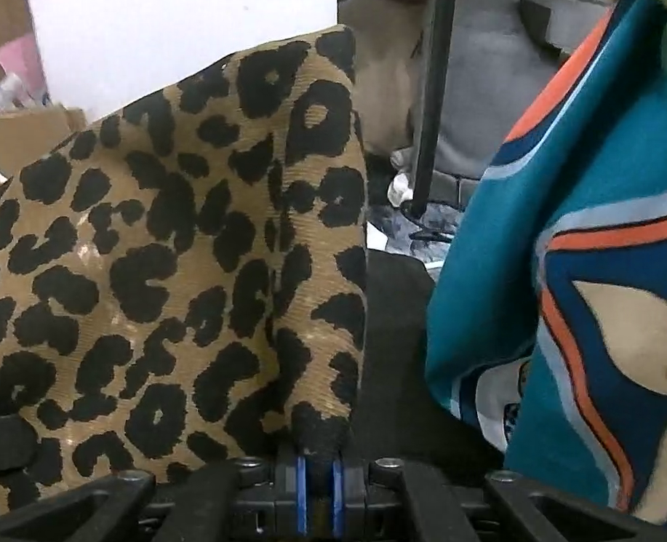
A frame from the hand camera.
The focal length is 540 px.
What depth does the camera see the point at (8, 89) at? 17.2 inches
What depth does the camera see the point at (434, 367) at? 14.1 inches
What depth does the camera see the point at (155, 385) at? 7.0 inches
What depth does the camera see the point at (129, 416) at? 6.8 inches
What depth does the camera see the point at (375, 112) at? 27.3 inches
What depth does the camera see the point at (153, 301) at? 7.4 inches
